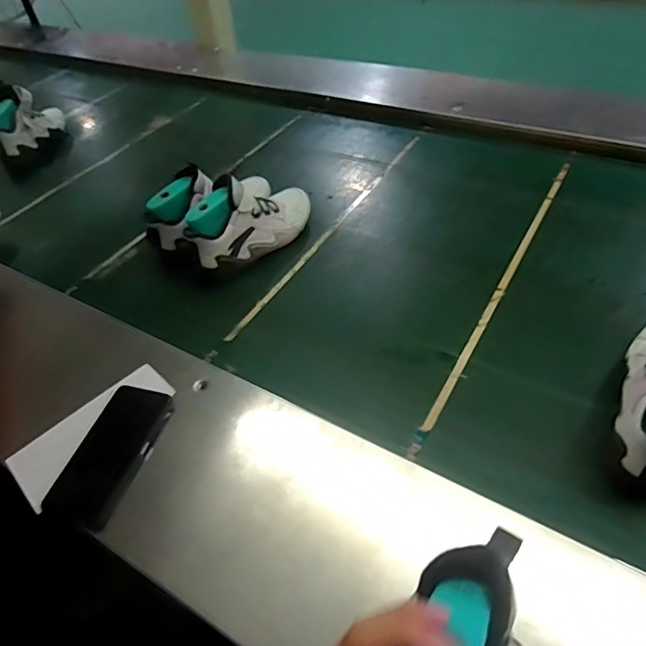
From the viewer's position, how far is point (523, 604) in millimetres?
409

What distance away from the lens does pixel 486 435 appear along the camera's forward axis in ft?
1.849

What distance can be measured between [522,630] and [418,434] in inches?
8.60

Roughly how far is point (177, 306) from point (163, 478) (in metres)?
0.309

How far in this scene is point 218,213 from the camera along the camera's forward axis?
73.8cm

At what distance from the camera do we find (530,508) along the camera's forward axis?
502 mm

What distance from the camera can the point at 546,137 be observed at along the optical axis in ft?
3.186

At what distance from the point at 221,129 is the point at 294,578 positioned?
1078 mm

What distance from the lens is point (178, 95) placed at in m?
1.289

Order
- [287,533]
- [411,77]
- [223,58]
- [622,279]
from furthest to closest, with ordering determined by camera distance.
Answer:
[223,58] → [411,77] → [622,279] → [287,533]

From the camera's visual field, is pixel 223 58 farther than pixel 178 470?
Yes

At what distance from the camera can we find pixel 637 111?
0.942 metres

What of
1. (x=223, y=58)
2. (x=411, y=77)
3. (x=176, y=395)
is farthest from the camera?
(x=223, y=58)

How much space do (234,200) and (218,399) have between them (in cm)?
32.5

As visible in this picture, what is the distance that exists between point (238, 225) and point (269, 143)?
40.2 centimetres

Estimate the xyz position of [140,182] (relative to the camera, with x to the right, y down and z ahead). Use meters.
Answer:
(-0.424, -0.325, 1.132)

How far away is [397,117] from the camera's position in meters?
1.144

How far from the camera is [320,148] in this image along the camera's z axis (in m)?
1.059

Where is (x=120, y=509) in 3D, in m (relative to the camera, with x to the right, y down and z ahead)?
(-0.215, 0.199, 0.504)

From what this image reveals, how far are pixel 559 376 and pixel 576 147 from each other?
55.1 centimetres

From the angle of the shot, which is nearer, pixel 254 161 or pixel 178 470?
pixel 178 470

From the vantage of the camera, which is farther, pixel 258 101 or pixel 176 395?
pixel 258 101

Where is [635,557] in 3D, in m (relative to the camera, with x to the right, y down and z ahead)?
(0.300, 0.225, 0.458)
